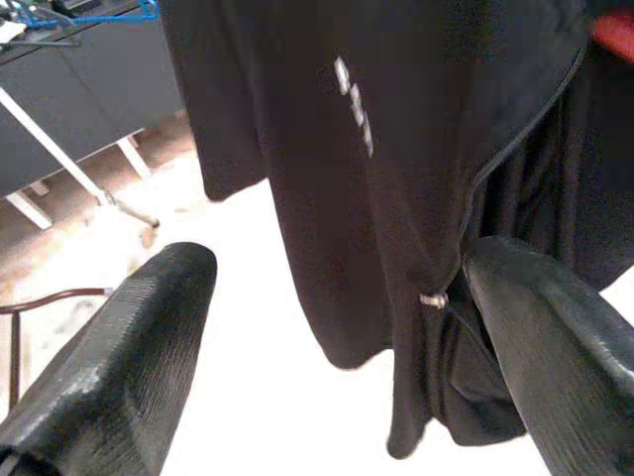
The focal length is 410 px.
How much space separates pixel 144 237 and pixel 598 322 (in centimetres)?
139.2

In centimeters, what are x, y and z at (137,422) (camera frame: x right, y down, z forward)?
(-2.9, 2.9, 6.3)

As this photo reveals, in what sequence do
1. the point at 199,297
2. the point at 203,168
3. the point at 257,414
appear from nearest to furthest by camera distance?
the point at 199,297 → the point at 203,168 → the point at 257,414

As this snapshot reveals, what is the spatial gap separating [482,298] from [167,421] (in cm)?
7.1

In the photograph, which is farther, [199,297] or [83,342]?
[199,297]

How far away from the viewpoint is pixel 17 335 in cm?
103.4

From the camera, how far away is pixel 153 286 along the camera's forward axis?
74mm

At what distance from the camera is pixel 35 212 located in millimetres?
1400

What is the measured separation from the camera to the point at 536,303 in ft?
0.239

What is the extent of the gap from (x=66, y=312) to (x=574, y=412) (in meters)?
1.369

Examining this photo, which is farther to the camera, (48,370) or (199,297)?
(199,297)

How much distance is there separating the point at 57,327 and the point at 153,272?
1.303m

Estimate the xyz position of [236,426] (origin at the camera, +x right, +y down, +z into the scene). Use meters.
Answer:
(-0.180, 0.404, 0.864)

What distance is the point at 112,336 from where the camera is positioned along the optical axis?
62mm

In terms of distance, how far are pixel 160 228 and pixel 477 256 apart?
4.427 ft

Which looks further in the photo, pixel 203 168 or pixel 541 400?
pixel 203 168

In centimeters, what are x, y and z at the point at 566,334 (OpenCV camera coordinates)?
(4.0, 1.6, 6.6)

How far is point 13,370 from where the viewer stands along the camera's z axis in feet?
3.286

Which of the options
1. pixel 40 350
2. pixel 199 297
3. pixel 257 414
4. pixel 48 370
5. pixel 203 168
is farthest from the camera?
pixel 40 350

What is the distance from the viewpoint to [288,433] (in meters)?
0.834

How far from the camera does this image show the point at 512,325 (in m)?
0.081

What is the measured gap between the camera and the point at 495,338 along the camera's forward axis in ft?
0.292

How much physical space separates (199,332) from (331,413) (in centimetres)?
83.0
